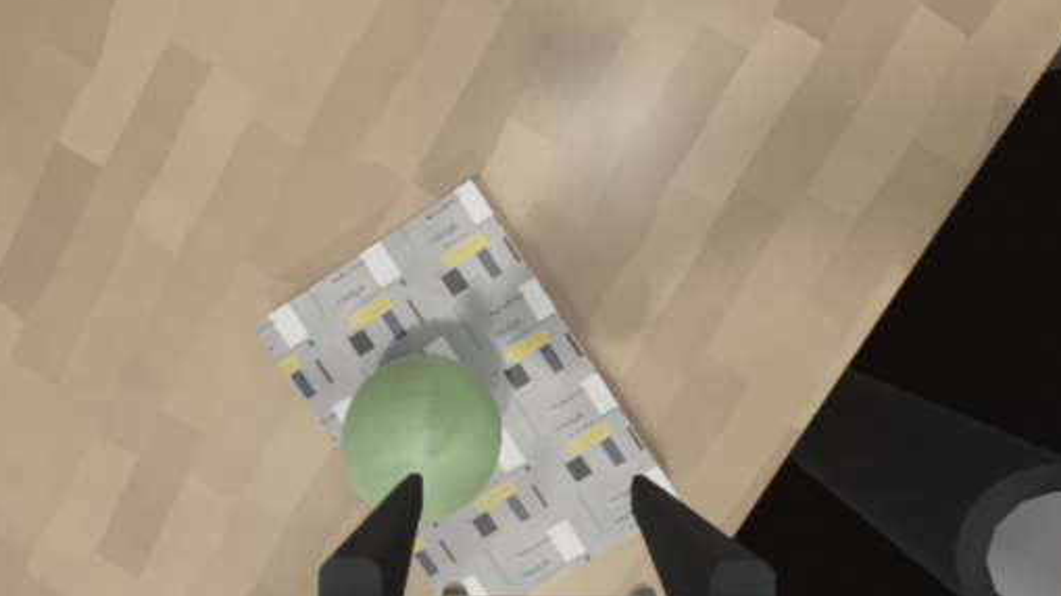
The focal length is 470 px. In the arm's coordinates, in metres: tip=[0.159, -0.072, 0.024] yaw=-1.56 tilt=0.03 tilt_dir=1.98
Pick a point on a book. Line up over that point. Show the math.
Book: pixel (528, 369)
Spot straight below the gripper: (520, 392)
Error right in the picture ≈ 0.004 m
Error up in the picture ≈ 0.011 m
Picture right, in the arm's axes = (cos(yaw), sin(yaw)) = (cos(-1.56), sin(-1.56)) = (0.011, -1.000)
Picture up, in the arm's axes = (-sin(yaw), cos(yaw)) = (1.000, 0.011)
Move = error right × picture right + error up × picture up = 0.004 × (0.011, -1.000) + 0.011 × (1.000, 0.011) = (0.011, -0.004) m
Target = tip + move = (0.159, -0.072) + (0.011, -0.004) = (0.170, -0.076) m
Length of the move = √(0.011² + (-0.004)²) = 0.012 m
Lined up before the move (within 0.02 m)? 0.012 < 0.02, so yes
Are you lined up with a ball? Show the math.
Ball: pixel (422, 434)
Spot straight below the gripper: (520, 392)
Error right in the picture ≈ -0.037 m
Error up in the picture ≈ 0.006 m (measured in the arm's xy plane; from this camera angle, the point appears below the landing spot)
Picture right, in the arm's axes = (cos(yaw), sin(yaw)) = (cos(-1.56), sin(-1.56)) = (0.011, -1.000)
Picture up, in the arm's axes = (-sin(yaw), cos(yaw)) = (1.000, 0.011)
Move = error right × picture right + error up × picture up = -0.037 × (0.011, -1.000) + 0.006 × (1.000, 0.011) = (0.006, 0.037) m
Target = tip + move = (0.159, -0.072) + (0.006, 0.037) = (0.165, -0.035) m
Length of the move = √(0.006² + 0.037²) = 0.037 m
Lined up (within 0.02 m)? 0.037 ≥ 0.02, so no
